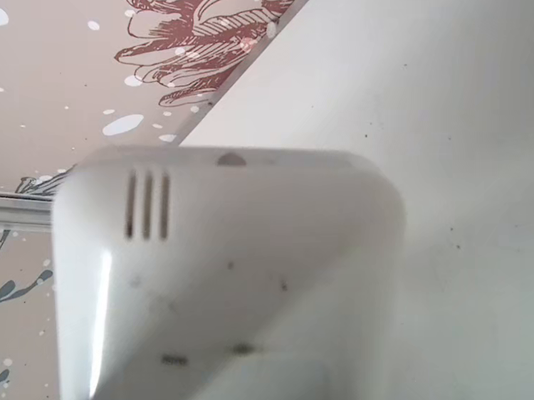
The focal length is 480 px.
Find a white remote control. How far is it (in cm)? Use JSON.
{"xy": [228, 308], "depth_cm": 7.0}
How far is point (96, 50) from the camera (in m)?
0.460
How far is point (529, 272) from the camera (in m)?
0.193
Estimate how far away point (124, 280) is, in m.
0.069
